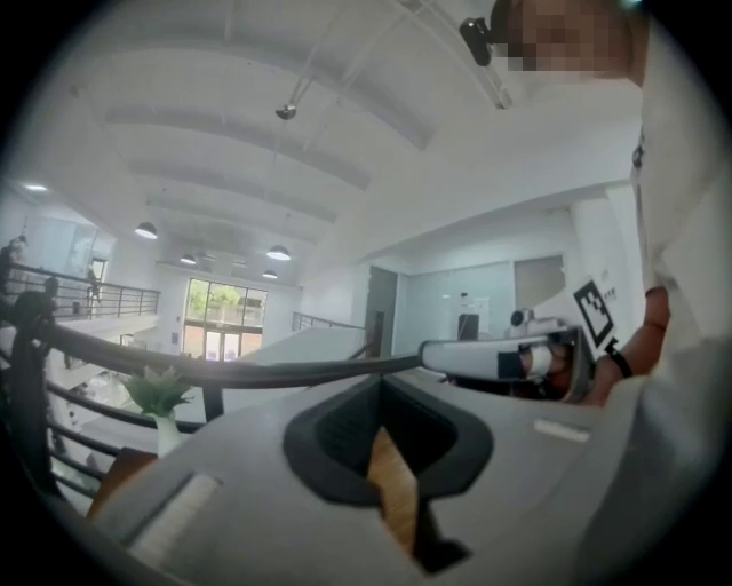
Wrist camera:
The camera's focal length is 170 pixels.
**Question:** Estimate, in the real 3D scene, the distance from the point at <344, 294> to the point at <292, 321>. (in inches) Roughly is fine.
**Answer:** 176

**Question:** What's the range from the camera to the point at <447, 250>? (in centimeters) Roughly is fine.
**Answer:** 388

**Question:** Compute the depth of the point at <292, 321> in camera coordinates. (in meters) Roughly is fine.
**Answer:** 7.09

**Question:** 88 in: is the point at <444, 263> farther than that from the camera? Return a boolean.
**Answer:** True

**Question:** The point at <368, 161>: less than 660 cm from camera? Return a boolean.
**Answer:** True

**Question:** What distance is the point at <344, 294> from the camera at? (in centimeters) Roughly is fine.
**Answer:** 395

